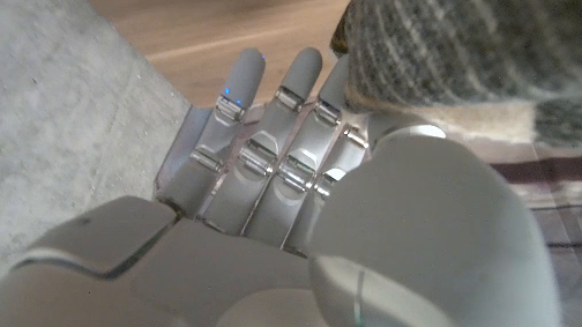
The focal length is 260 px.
Please report the distance between the lens and pixel 147,129. No need to be exact.
514 mm

Is the gap between the camera and pixel 191,5 smaller than 200 mm?
No

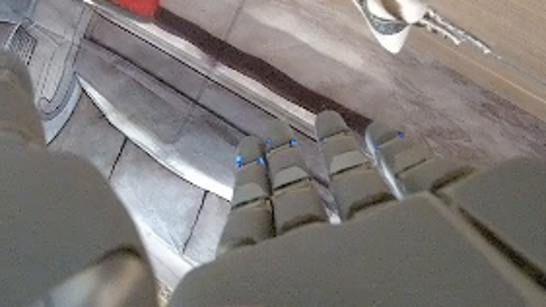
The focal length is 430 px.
Please report the distance between the lens and pixel 144,57. No need to be exact.
806 mm

Is the gap between the camera and pixel 428,133 smaller than 400 mm?
No

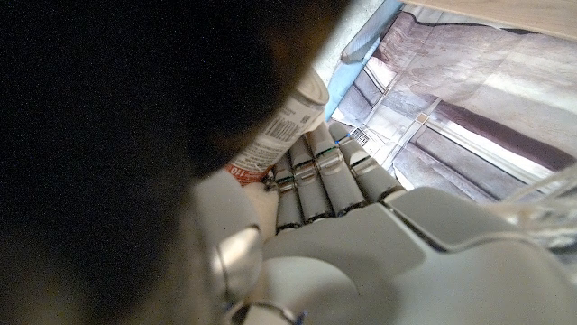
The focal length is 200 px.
Please report the distance between the lens and pixel 479,199. No need to be exact.
424 mm

Is the gap between the camera and pixel 464,32 smaller than 1000 mm?
Yes

